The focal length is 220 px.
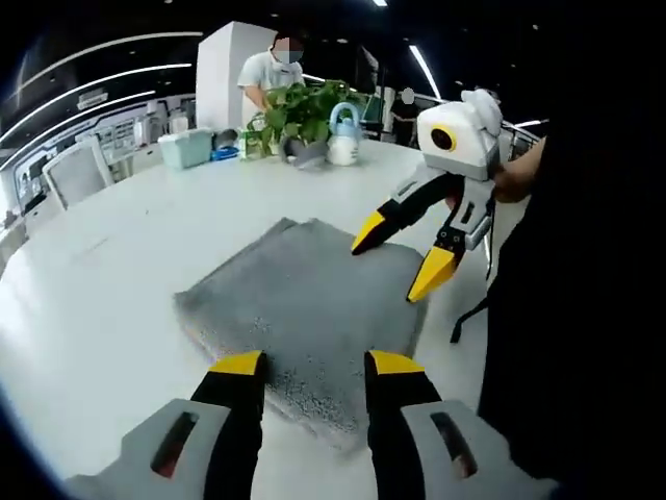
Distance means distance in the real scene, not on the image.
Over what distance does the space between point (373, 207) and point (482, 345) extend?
0.987 ft

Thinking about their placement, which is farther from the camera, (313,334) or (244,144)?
(244,144)

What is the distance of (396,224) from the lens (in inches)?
8.51

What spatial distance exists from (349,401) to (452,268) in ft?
0.411

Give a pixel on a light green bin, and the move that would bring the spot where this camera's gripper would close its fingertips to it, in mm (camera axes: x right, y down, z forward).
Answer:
(193,146), offset (-460, -427, 489)

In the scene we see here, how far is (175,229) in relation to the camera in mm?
298

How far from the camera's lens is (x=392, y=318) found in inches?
6.18

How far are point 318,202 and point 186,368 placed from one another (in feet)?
1.113

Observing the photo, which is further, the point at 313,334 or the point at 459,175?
the point at 459,175

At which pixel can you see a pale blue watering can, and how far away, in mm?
(344, 130), 601 mm

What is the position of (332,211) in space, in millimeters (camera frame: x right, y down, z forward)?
(14, -70, 371)

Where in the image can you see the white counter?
(124,251)

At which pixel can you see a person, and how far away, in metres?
(265,79), 1.085 metres

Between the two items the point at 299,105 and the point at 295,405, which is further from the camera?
the point at 299,105

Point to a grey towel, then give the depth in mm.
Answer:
[302,302], 153 mm

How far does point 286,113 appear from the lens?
566 millimetres

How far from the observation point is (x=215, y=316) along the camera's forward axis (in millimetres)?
148

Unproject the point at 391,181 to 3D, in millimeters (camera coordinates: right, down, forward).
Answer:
(186, -195, 563)

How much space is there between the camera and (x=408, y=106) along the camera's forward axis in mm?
3030

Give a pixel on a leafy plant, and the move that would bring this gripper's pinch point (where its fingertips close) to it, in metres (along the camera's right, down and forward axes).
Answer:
(302,109), offset (-0.063, -0.481, 0.437)

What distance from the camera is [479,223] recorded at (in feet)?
0.494

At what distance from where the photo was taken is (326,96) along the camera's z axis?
54.7cm

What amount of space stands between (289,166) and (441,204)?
439mm
